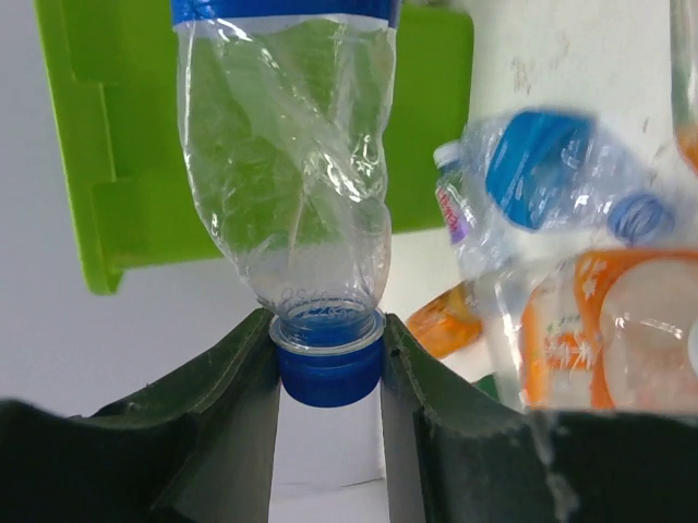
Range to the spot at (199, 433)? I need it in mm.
64

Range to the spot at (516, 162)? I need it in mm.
370

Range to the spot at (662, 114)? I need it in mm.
292

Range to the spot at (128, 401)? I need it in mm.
77

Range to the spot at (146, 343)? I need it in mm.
699

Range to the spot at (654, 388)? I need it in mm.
176

